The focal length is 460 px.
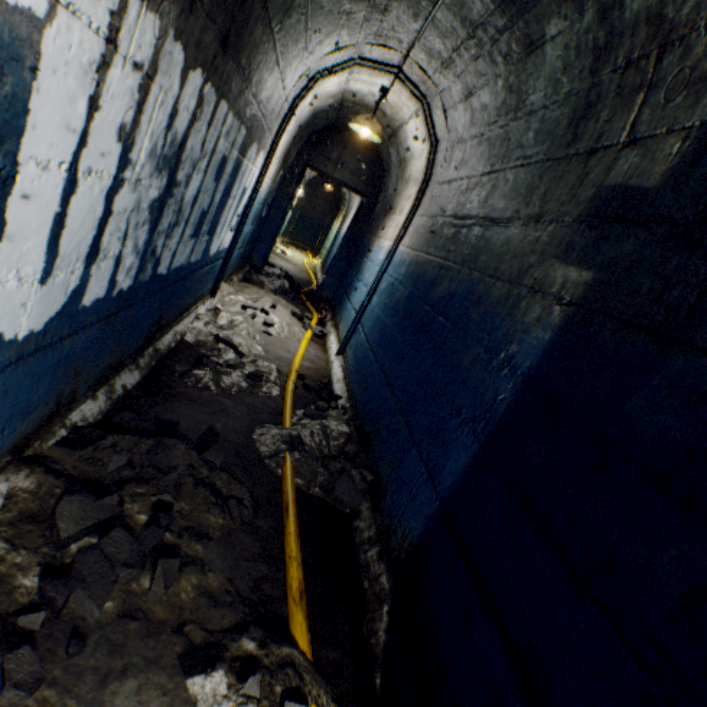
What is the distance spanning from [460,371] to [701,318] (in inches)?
48.7

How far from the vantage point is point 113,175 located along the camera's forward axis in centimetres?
155

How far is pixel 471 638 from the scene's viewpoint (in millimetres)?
1507

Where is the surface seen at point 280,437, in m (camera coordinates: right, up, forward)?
(-0.51, -0.59, 3.10)

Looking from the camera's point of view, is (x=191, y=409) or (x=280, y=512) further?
(x=191, y=409)

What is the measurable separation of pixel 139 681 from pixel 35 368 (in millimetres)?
1090

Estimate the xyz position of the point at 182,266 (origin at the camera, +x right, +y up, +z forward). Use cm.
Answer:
(-121, 60, 321)

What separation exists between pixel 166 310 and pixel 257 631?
242 centimetres

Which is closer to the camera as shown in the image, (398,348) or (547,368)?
(547,368)

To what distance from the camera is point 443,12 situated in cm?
347

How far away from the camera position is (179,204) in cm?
249

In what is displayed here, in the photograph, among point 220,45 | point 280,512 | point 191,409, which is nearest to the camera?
point 220,45

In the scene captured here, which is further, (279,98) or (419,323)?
(279,98)

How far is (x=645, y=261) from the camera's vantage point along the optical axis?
5.27 ft

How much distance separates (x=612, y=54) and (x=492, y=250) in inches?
39.2

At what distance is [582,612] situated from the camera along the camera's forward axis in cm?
120

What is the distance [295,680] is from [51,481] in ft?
3.83

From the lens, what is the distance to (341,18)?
3704 millimetres

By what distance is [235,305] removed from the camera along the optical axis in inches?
227

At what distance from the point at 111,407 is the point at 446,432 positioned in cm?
183

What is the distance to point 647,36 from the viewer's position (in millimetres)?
2018

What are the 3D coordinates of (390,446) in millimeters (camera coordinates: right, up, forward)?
(223, -597, 2901)

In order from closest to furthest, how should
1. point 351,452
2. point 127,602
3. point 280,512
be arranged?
point 127,602
point 280,512
point 351,452
